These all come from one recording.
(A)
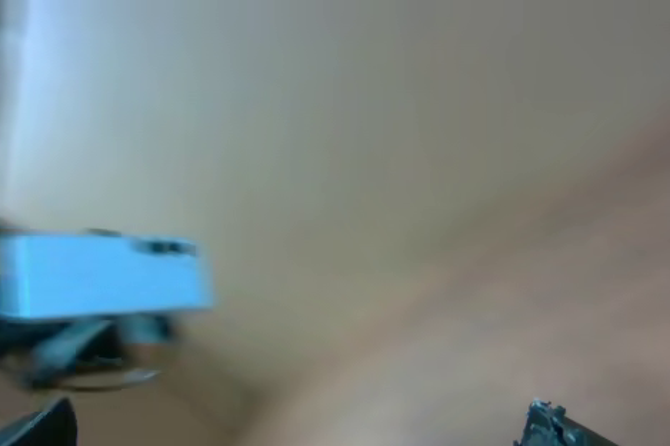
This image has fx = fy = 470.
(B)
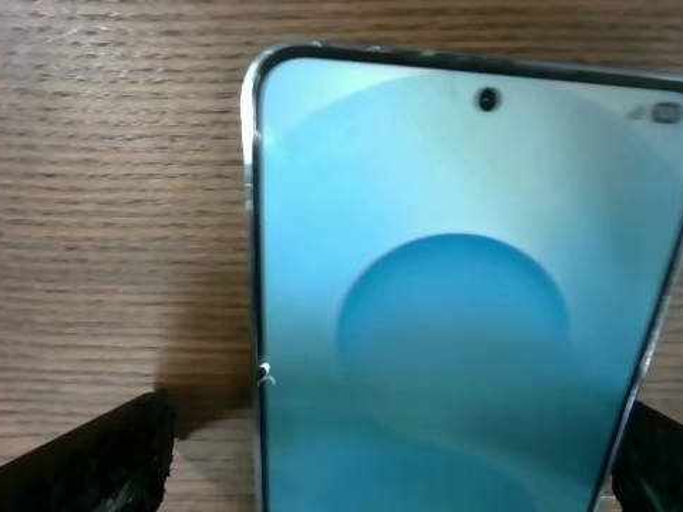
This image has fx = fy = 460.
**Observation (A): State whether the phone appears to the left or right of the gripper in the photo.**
left

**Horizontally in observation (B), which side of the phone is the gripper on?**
left

